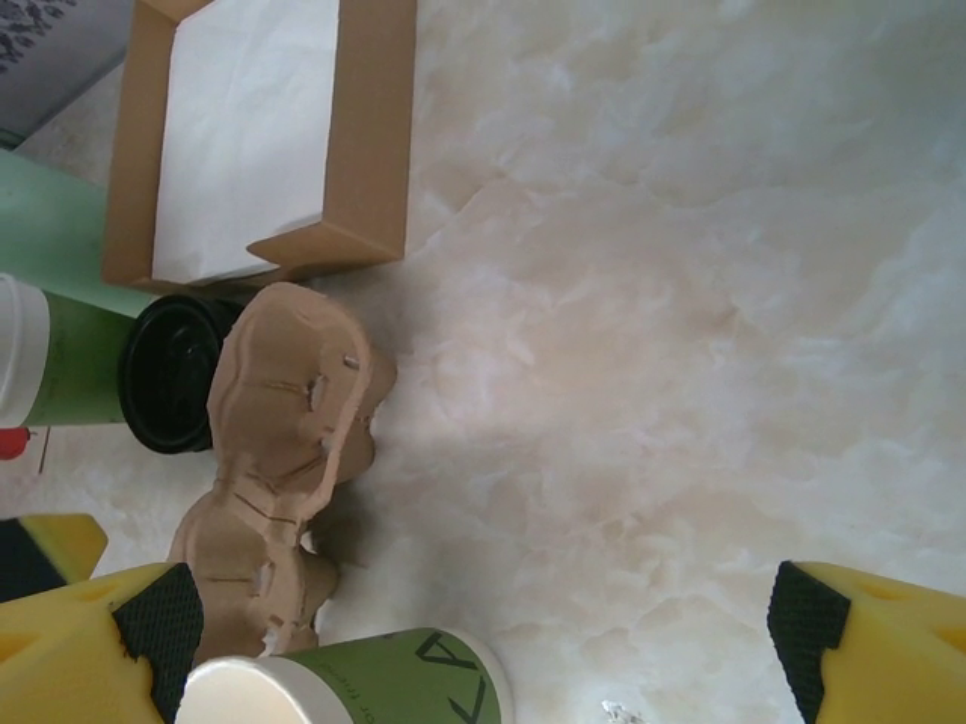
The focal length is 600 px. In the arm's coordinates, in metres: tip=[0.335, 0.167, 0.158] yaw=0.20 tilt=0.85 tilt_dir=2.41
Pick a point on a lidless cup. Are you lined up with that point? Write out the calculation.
Lidless cup: at (347, 685)
Going straight down, the gripper lands at: (713, 531)
Error right in the picture ≈ -0.091 m
Error up in the picture ≈ -0.044 m
Picture right, in the arm's axes = (cos(yaw), sin(yaw)) = (cos(0.20), sin(0.20)) = (0.980, 0.199)
Picture up, in the arm's axes = (-sin(yaw), cos(yaw)) = (-0.199, 0.980)
Move = error right * picture right + error up * picture up = -0.091 * (0.980, 0.199) + (-0.044) * (-0.199, 0.980) = (-0.080, -0.061) m
Goal = tip + move = (0.335, 0.167) + (-0.080, -0.061) = (0.255, 0.106) m
Distance to move = sqrt((-0.080)^2 + (-0.061)^2) = 0.101 m
Lined up (within 0.02 m)? 0.101 >= 0.02, so no
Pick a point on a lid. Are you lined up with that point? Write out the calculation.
Lid: at (172, 376)
Going straight down, the gripper lands at: (713, 531)
Error right in the picture ≈ -0.293 m
Error up in the picture ≈ 0.081 m
Picture right, in the arm's axes = (cos(yaw), sin(yaw)) = (cos(0.20), sin(0.20)) = (0.980, 0.199)
Picture up, in the arm's axes = (-sin(yaw), cos(yaw)) = (-0.199, 0.980)
Move = error right * picture right + error up * picture up = -0.293 * (0.980, 0.199) + 0.081 * (-0.199, 0.980) = (-0.303, 0.021) m
Goal = tip + move = (0.335, 0.167) + (-0.303, 0.021) = (0.032, 0.188) m
Distance to move = sqrt((-0.303)^2 + 0.021^2) = 0.304 m
Lined up (within 0.02 m)? 0.304 >= 0.02, so no
